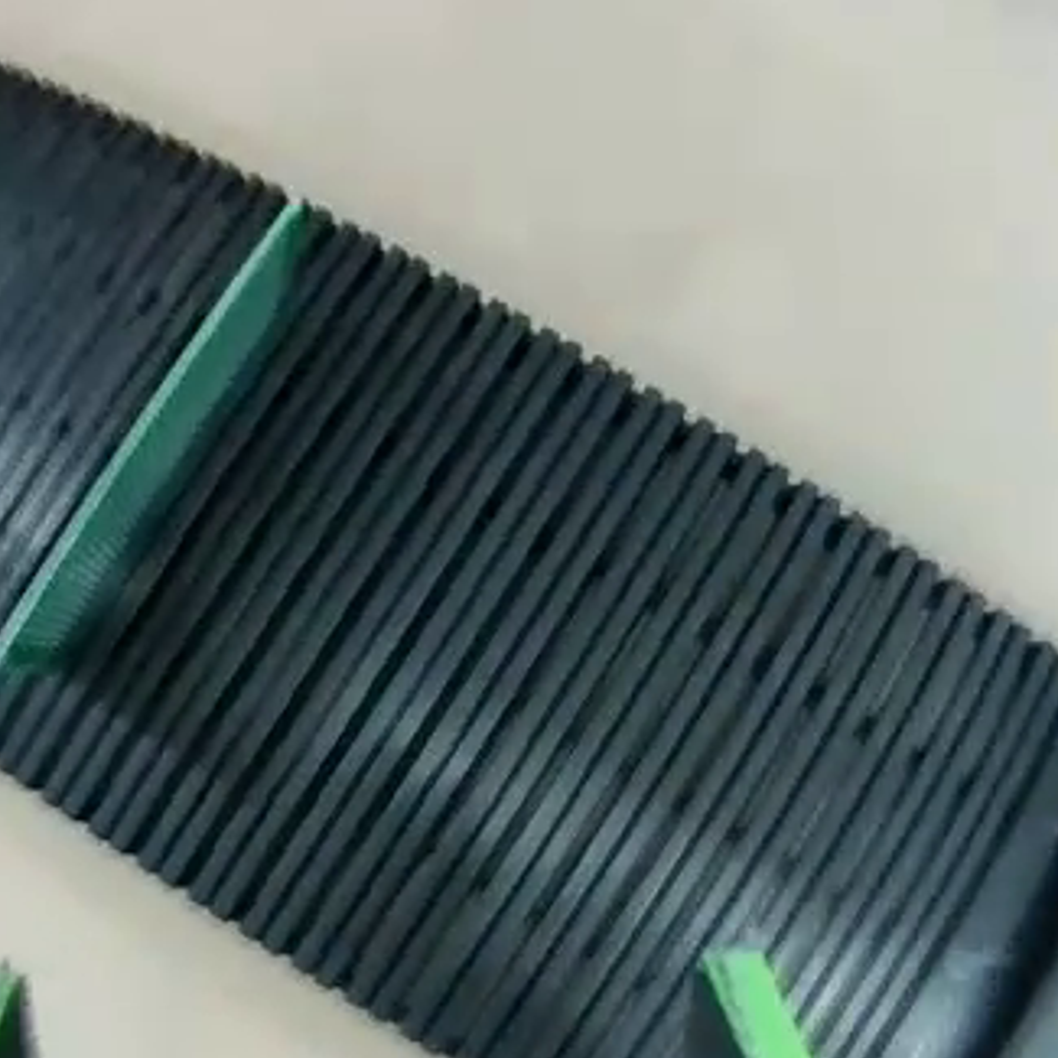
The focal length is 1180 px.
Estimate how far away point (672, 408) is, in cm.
28.9
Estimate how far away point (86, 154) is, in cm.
31.7
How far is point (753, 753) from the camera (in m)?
0.278
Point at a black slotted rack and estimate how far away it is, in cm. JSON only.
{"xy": [441, 708], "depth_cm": 29.1}
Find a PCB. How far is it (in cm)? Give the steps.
Position in the image: (148, 457)
Edge pixels: (21, 672), (308, 214)
Size in pixels = √((308 − 21)² + (672 − 214)²) = 540 px
Actual size ≈ 14.2 cm
Depth = focal length × actual size ÷ size in pixels = 1180 × 14.2 ÷ 540 = 31.0 cm
